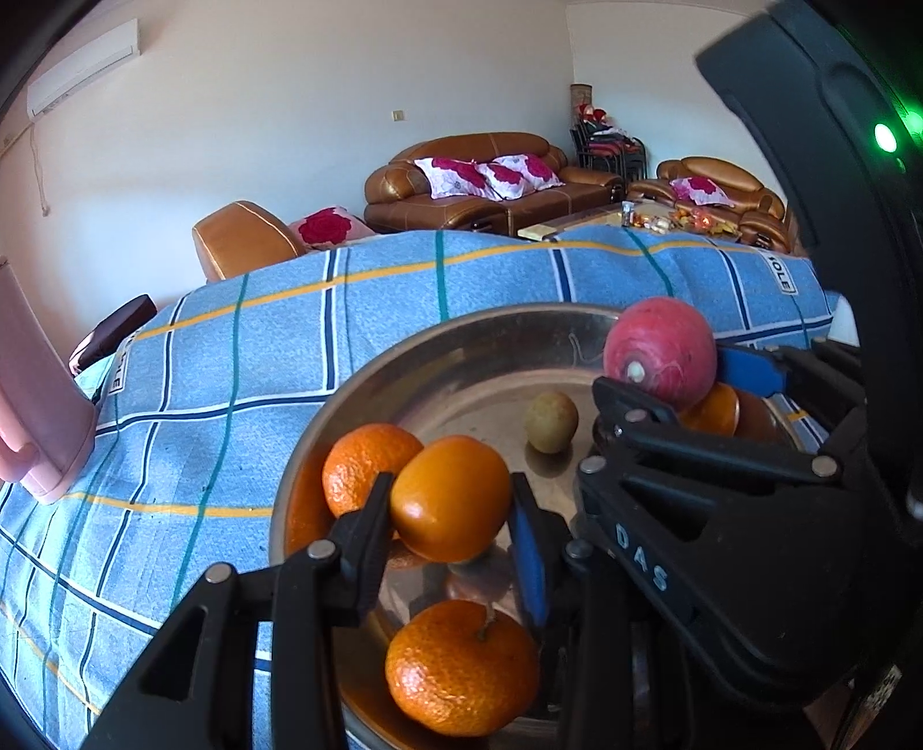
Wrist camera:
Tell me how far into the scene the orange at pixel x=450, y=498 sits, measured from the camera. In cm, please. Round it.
9 centimeters
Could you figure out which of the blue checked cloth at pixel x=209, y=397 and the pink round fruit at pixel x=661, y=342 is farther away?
the blue checked cloth
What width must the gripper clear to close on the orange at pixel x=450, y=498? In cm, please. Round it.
3 centimeters
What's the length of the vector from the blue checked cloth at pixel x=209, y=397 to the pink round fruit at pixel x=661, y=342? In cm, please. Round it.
28 centimeters
